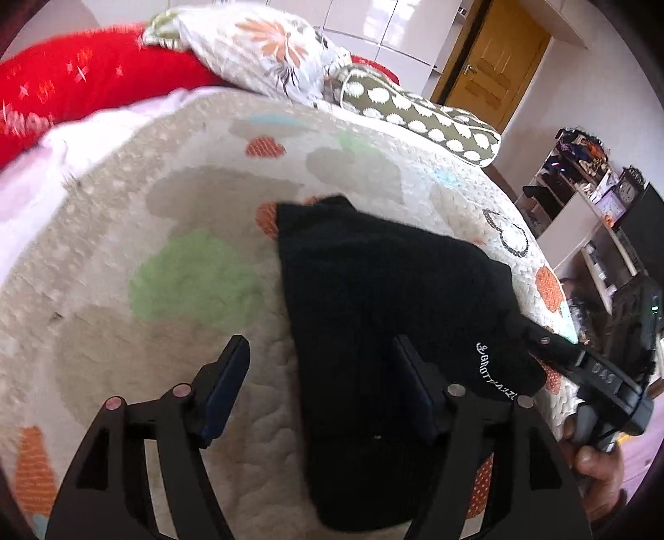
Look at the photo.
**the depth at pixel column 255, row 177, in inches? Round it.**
10 in.

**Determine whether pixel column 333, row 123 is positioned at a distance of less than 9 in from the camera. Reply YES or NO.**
NO.

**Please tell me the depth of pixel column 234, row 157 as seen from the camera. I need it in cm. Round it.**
25 cm.

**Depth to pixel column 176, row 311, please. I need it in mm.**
144 mm.

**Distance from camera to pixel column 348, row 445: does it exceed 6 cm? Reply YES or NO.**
YES.

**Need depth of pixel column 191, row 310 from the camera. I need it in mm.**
147 mm.

